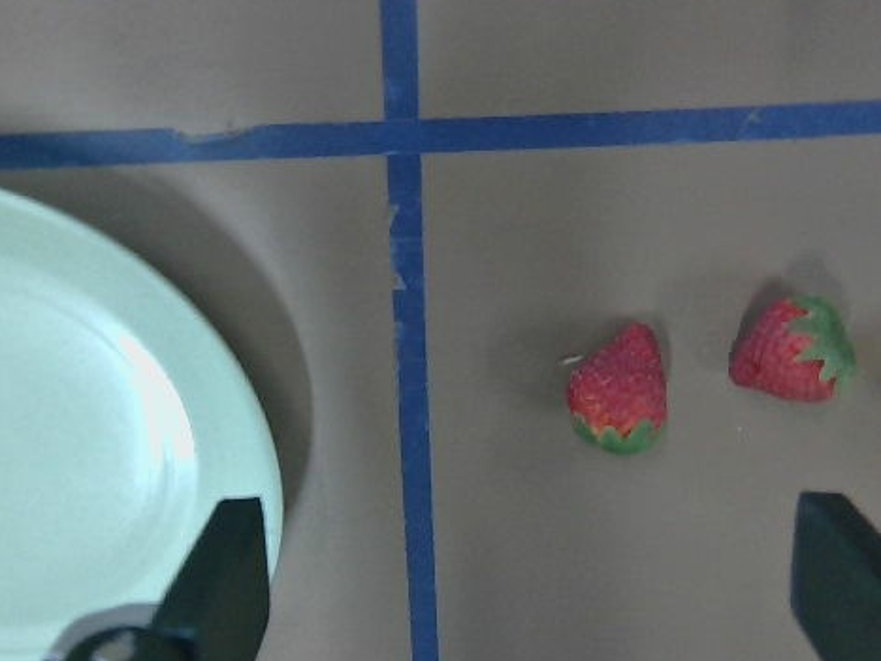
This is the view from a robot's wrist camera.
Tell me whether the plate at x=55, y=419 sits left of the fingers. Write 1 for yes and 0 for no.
1
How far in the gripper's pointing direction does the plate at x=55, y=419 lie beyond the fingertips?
About 105mm
